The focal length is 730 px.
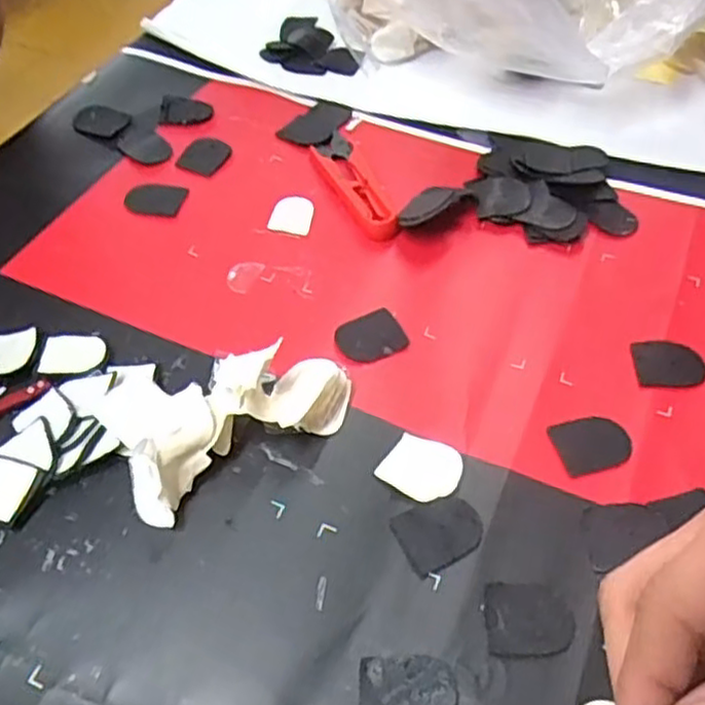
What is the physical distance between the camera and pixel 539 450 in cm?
33.3

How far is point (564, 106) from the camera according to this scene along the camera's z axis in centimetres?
53.0

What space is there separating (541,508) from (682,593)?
5.23 inches

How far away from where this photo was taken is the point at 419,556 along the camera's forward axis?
0.300m

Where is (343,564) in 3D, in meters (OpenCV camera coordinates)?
(-0.004, 0.086, 0.297)

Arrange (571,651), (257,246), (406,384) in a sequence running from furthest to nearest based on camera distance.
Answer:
(257,246) > (406,384) > (571,651)

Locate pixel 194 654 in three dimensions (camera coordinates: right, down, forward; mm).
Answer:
(-59, 112, 273)

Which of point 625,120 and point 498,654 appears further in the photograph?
point 625,120

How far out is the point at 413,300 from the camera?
1.273 feet

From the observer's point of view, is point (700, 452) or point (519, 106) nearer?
point (700, 452)

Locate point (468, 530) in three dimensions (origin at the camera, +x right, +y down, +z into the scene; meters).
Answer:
(0.048, 0.074, 0.306)

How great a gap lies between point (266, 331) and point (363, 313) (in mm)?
50

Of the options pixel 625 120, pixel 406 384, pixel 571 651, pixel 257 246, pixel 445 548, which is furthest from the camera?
pixel 625 120

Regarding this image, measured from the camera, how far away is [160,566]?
0.291m

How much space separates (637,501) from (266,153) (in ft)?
1.002

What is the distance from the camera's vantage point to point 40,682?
26.7 cm

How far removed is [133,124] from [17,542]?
0.293 meters

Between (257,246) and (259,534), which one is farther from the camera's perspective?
(257,246)

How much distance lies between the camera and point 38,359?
354 mm

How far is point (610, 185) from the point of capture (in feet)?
1.465

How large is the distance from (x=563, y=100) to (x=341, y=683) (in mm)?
425

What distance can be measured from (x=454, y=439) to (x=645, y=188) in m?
0.225

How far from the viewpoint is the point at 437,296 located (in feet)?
1.295
